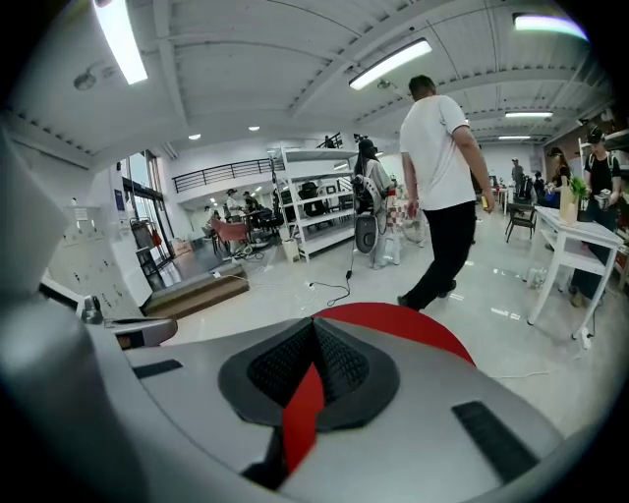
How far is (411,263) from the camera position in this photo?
5.698 feet

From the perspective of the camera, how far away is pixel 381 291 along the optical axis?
4.620 feet

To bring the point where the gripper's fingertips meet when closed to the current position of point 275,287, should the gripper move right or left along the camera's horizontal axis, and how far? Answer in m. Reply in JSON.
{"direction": "left", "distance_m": 0.547}

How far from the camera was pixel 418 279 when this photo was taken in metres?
1.42

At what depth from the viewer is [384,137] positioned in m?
3.62

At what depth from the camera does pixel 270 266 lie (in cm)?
257.1

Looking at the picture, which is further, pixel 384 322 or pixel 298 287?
pixel 298 287

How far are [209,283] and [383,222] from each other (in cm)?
254.0

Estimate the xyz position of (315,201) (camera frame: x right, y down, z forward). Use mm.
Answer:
(-35, -1052, 3255)

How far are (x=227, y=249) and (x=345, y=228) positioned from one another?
3006mm

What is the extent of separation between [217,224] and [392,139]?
543.5 cm

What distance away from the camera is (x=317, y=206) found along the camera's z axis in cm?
326.9

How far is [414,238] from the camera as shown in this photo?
97.14 inches

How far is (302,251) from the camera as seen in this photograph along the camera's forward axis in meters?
2.67

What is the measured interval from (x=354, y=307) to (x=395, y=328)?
0.479 feet

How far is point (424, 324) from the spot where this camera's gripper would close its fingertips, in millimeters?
383

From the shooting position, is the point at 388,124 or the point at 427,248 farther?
the point at 388,124

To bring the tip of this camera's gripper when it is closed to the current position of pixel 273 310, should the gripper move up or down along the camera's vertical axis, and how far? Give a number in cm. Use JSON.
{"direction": "down", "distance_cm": 60.5}

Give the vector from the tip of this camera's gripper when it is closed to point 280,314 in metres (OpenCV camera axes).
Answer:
(-0.361, 0.610, 1.277)

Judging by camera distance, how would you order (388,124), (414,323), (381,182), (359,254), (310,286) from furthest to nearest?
(388,124) → (359,254) → (310,286) → (381,182) → (414,323)

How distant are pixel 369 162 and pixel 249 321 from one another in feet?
6.86

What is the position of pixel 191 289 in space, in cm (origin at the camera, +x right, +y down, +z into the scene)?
(-191.8, 62.1, 181.1)

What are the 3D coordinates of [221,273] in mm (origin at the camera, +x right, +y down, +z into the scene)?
(-1559, 409, 2153)

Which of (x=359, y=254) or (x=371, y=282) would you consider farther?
(x=359, y=254)

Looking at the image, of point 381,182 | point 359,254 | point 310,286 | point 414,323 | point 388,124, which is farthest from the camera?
point 388,124

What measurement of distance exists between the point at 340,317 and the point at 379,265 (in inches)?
60.73

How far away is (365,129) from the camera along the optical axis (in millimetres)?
3223
